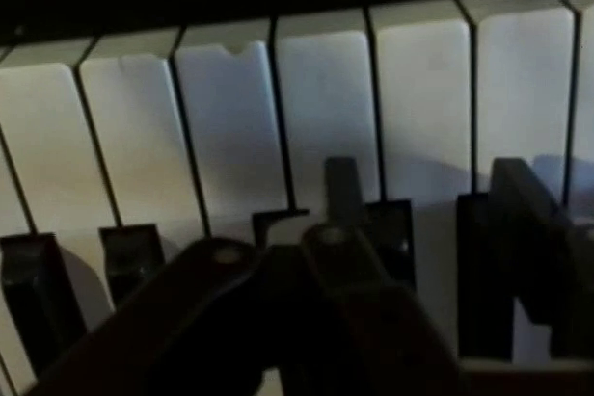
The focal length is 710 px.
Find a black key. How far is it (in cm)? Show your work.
Pixel: (40, 299)
Edges: (10, 310), (72, 288)
Size in pixels = √((72 - 10)² + (310 - 288)²) = 66 px
Actual size ≈ 1.7 cm
Depth = focal length × actual size / size in pixels = 710 × 1.7 / 66 = 18.3 cm
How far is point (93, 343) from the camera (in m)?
0.097
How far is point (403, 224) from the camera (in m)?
0.189
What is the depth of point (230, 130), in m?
0.180
